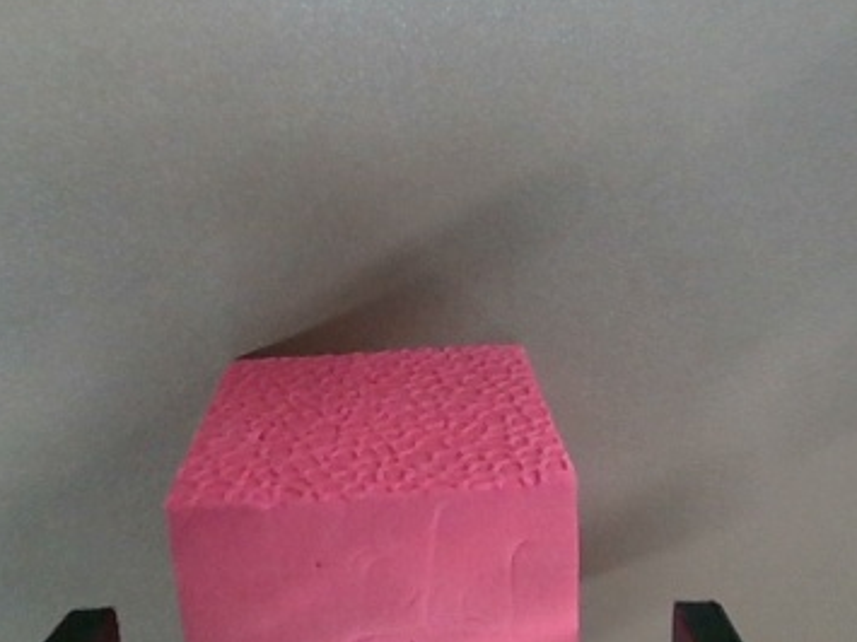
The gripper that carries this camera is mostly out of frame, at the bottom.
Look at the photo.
**How far left/right, up/down and in/out from the fingertips is the red block located at 380,616? Use meters. Round it.**
0.00 metres left, 0.01 metres up, 0.02 metres back

